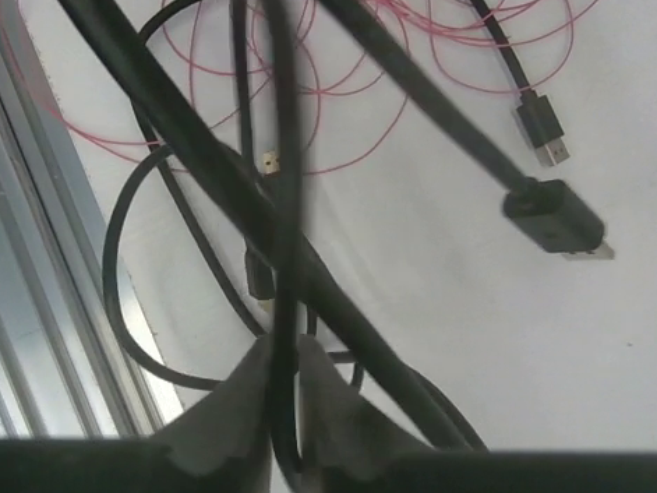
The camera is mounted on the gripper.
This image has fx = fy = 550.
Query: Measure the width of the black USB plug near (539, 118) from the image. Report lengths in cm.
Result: 1.9 cm
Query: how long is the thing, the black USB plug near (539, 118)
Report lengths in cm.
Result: 4.7 cm
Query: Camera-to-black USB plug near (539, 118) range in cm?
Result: 31.8 cm
